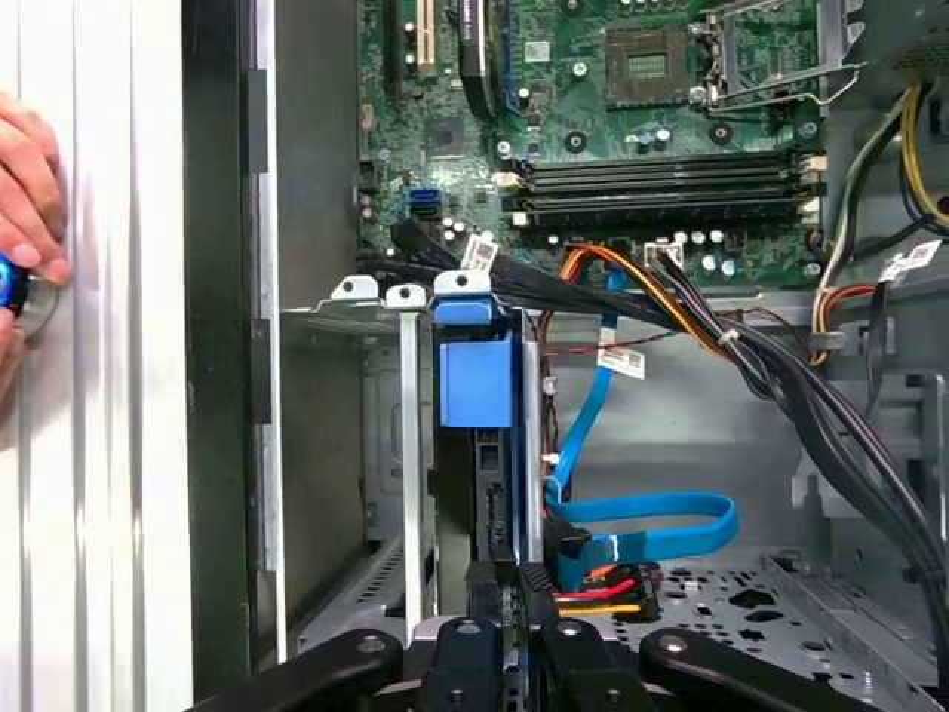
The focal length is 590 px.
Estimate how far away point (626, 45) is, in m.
0.31
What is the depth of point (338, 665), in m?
0.10
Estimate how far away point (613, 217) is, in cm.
29.5
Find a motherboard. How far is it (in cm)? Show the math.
Pixel: (633, 126)
Edges: (361, 143), (820, 143)
Apparent size = 820 − 361 = 459 px
Actual size ≈ 24.6 cm
Distance = focal length × actual size / apparent size = 590 × 24.6 / 459 = 31.6 cm
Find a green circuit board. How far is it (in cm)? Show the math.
Pixel: (423, 140)
Edges: (361, 143), (820, 143)
Apparent size = 820 − 361 = 459 px
Actual size ≈ 24.6 cm
Distance = focal length × actual size / apparent size = 590 × 24.6 / 459 = 31.6 cm
